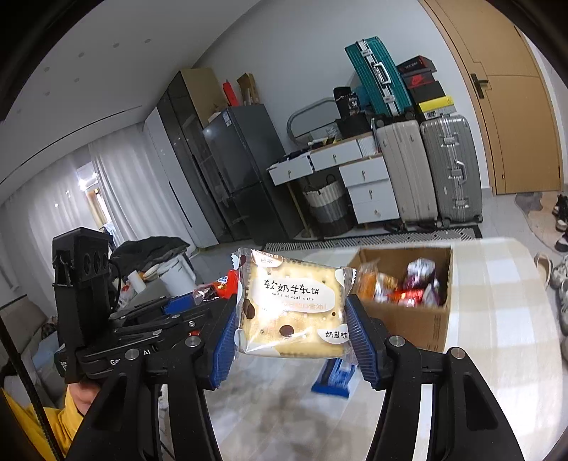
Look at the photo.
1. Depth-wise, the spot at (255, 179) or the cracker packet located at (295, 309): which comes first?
The cracker packet located at (295, 309), I think.
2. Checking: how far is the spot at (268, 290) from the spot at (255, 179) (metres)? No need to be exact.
Looks like 2.42 metres.
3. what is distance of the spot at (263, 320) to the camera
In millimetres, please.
I'd say 103 millimetres.
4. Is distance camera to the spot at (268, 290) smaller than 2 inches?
No
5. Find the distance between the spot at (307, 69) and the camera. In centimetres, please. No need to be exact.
Roughly 186 centimetres from the viewpoint.
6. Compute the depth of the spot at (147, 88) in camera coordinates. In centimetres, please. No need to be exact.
Looks like 200 centimetres.
